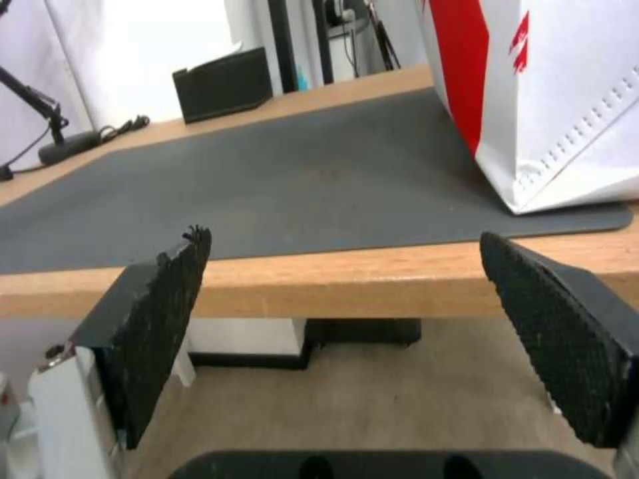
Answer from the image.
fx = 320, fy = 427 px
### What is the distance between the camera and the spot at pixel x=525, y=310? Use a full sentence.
Seen from the camera, the spot at pixel x=525, y=310 lies at a depth of 98 millimeters.

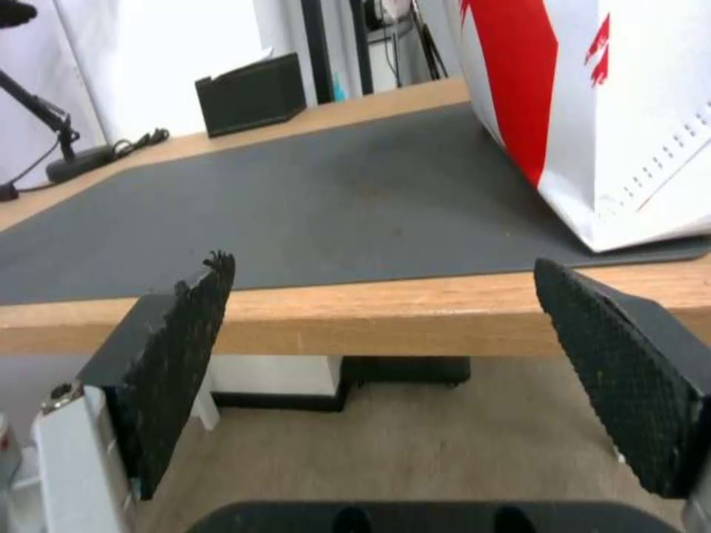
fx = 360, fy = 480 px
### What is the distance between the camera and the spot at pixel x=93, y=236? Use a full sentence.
Seen from the camera, the spot at pixel x=93, y=236 lies at a depth of 450 millimeters.

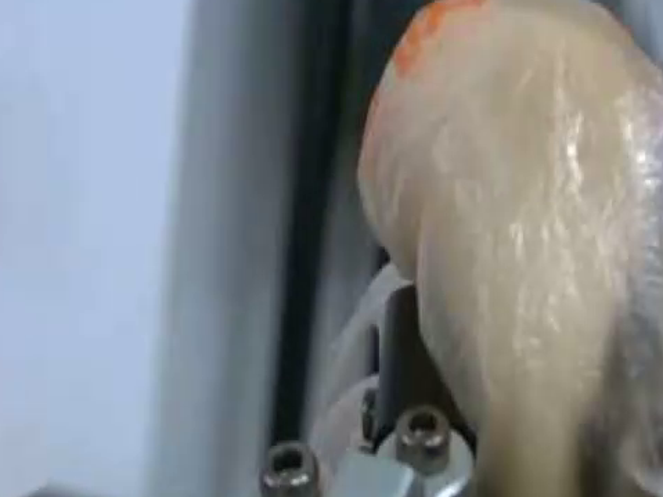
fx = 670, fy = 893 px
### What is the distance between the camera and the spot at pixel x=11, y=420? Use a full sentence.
Seen from the camera, the spot at pixel x=11, y=420 lies at a depth of 746 millimeters.

